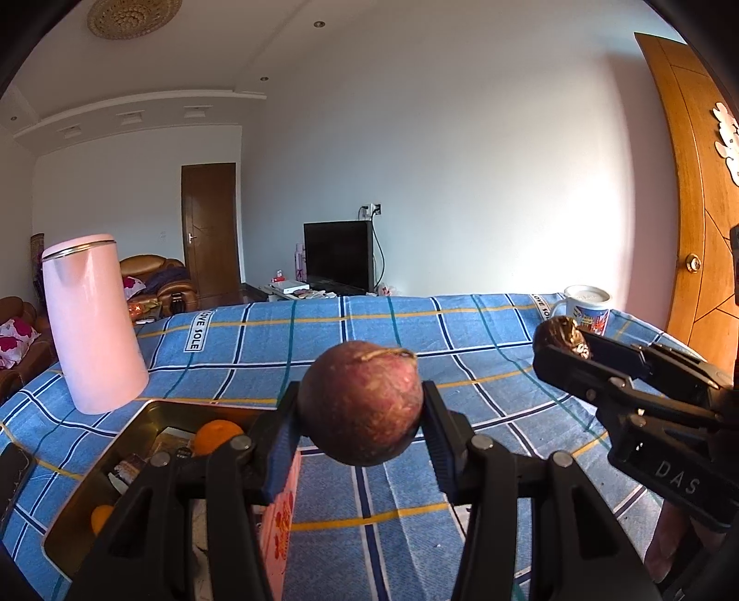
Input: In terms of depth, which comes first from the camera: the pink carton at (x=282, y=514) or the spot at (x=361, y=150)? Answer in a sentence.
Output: It looks like the pink carton at (x=282, y=514) is nearer.
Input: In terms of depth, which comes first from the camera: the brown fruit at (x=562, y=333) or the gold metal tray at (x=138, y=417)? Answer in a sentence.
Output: It looks like the brown fruit is nearer.
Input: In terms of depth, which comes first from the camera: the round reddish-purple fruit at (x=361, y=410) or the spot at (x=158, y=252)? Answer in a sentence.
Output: It looks like the round reddish-purple fruit at (x=361, y=410) is nearer.
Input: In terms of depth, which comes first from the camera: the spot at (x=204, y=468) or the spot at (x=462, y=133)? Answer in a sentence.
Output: It looks like the spot at (x=204, y=468) is nearer.
